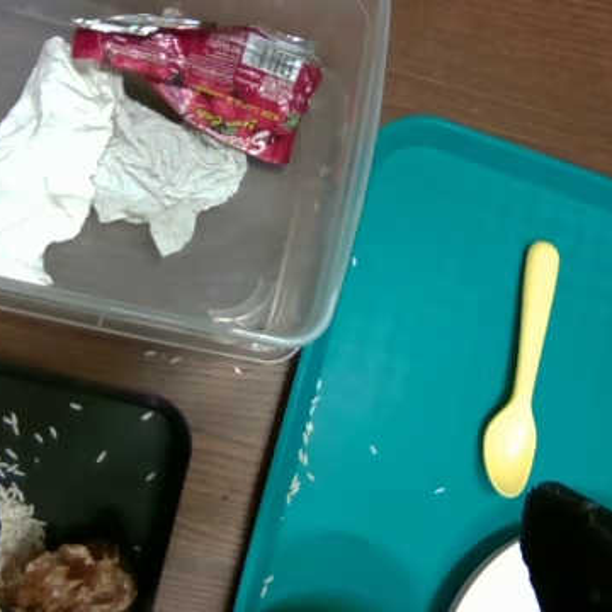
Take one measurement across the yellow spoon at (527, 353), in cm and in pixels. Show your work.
Real size ≈ 15.8 cm
Endpoints: (500, 492), (549, 243)
Size in the image = √((549 − 500)² + (492 − 243)²) = 254 px
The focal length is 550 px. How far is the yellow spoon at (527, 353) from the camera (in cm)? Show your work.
Distance = focal length × real size ÷ size in the image = 550 × 15.8 ÷ 254 = 34.2 cm
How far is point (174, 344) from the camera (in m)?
0.31
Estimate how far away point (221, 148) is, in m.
0.32
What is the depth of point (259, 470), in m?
0.32
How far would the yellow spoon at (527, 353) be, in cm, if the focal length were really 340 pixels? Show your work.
Distance = focal length × real size ÷ size in the image = 340 × 15.8 ÷ 254 = 21.1 cm
